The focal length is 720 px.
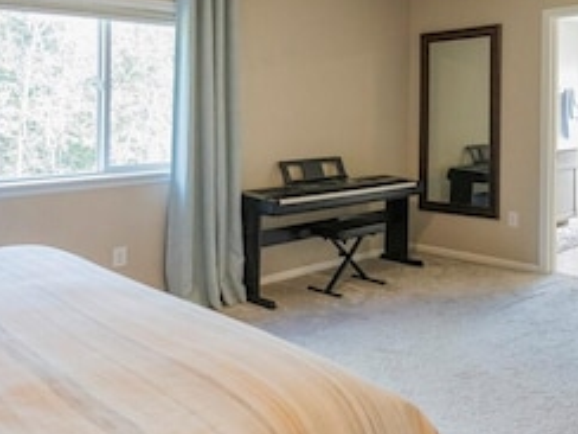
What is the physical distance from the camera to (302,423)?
1.12m

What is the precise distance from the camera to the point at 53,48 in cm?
437

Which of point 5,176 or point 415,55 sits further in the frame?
point 415,55

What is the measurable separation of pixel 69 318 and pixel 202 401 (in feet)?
2.18

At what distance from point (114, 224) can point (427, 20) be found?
10.0ft

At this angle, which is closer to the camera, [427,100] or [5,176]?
[5,176]

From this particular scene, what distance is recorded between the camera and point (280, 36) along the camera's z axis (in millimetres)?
5201

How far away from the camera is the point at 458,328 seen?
155 inches

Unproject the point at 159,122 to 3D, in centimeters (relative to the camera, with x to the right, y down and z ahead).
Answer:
(-79, -60, 479)

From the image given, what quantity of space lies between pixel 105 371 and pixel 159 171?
344cm

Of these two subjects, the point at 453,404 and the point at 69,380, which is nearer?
the point at 69,380

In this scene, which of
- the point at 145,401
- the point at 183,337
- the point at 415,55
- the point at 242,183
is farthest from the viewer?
the point at 415,55

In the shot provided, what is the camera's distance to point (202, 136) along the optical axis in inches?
182

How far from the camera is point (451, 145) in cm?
585

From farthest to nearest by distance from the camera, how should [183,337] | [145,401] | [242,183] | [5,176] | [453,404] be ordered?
1. [242,183]
2. [5,176]
3. [453,404]
4. [183,337]
5. [145,401]

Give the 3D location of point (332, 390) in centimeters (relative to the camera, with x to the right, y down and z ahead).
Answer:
(8, 29, 121)

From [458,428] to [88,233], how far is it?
2.67 metres

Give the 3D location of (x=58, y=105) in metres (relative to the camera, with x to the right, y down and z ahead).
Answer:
(-1.30, -0.64, 4.43)

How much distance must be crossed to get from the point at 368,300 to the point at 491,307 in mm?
801

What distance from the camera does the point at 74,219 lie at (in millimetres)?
4451

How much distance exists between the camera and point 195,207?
4708 mm

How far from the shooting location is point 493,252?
554cm

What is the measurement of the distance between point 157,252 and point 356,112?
78.4 inches
